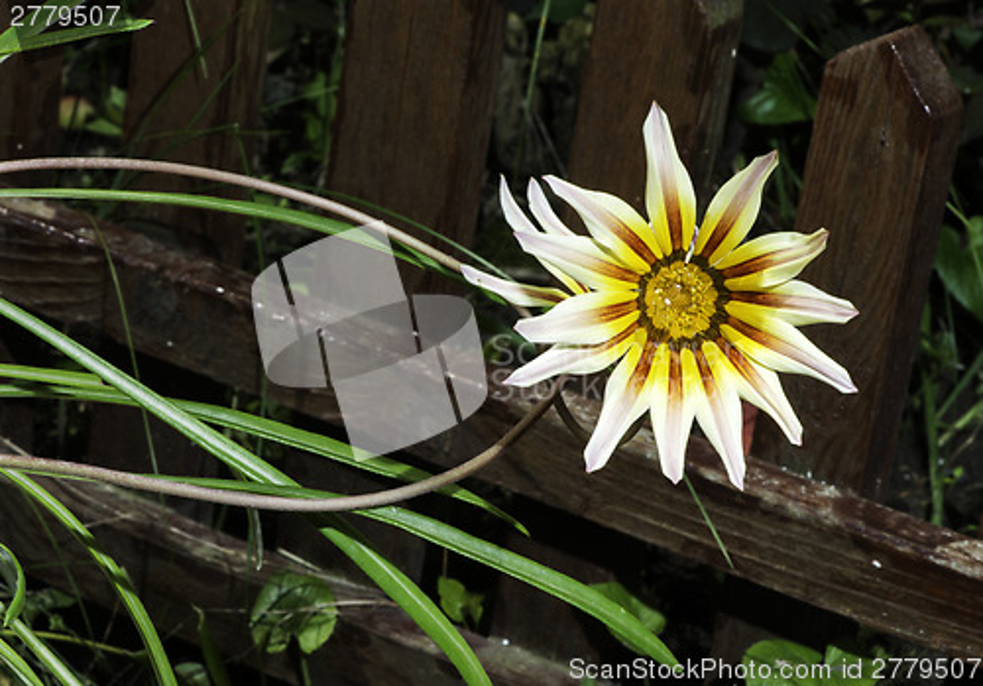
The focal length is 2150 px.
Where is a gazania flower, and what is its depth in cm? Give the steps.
Pixel: (673, 305)
Endpoints: (504, 207), (854, 392)
Size in the image = √((854 - 504)² + (392 - 207)²) = 396 px
Physical size ≈ 8.0 cm
Distance = focal length × physical size / size in the image = 2150 × 8.0 / 396 = 43.4 cm
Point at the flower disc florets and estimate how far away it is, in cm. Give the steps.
Pixel: (681, 301)
Endpoints: (667, 260), (696, 346)
Size in the image = √((696 - 667)² + (346 - 260)²) = 91 px
Physical size ≈ 1.9 cm
Distance = focal length × physical size / size in the image = 2150 × 1.9 / 91 = 44.9 cm
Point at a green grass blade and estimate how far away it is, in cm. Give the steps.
Pixel: (529, 574)
Endpoints: (360, 512), (675, 657)
Size in the image = √((675 - 360)² + (657 - 512)²) = 347 px
Physical size ≈ 8.0 cm
Distance = focal length × physical size / size in the image = 2150 × 8.0 / 347 = 49.6 cm
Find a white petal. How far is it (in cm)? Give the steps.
Pixel: (720, 409)
Endpoints: (706, 343), (738, 486)
Size in the image = √((738 - 706)² + (486 - 343)²) = 147 px
Physical size ≈ 3.0 cm
Distance = focal length × physical size / size in the image = 2150 × 3.0 / 147 = 43.9 cm
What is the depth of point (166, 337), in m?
0.70
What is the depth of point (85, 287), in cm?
70.3
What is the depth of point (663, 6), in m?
0.62
